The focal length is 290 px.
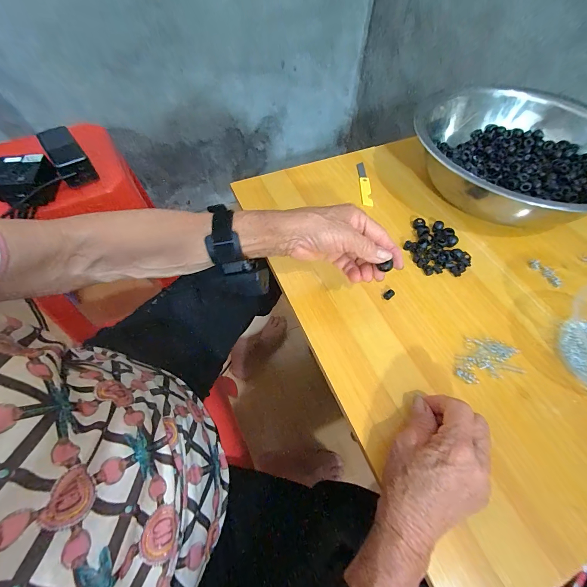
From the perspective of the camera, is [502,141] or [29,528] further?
[502,141]

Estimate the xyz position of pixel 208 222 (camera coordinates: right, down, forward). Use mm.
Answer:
(-90, -75, 307)

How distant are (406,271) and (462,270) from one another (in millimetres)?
78

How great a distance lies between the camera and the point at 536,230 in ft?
1.46

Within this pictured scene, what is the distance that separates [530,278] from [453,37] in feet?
2.09

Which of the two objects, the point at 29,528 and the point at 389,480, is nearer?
the point at 29,528

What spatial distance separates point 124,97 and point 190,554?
1.06 meters

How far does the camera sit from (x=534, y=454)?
0.29 meters

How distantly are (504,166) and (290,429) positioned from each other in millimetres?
732

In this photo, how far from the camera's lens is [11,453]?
0.564 feet

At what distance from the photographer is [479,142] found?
548mm

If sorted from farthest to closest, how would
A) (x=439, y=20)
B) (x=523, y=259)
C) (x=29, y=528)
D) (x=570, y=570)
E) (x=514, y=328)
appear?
(x=439, y=20), (x=523, y=259), (x=514, y=328), (x=570, y=570), (x=29, y=528)

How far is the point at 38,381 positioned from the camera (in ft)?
0.68

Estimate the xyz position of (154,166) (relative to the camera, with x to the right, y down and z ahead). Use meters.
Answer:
(-0.504, -0.460, 1.051)

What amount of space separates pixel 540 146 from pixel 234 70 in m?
0.78

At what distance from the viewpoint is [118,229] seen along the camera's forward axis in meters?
0.29

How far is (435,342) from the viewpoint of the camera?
355 mm

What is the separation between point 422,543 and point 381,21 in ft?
3.77

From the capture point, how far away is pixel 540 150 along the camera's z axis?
20.34 inches

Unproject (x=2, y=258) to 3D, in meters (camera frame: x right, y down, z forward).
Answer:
(-0.220, -0.027, 0.220)

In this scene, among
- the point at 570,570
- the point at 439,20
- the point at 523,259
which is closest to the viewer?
the point at 570,570

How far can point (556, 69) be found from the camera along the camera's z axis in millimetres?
513

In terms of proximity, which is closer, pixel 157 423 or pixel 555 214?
pixel 157 423
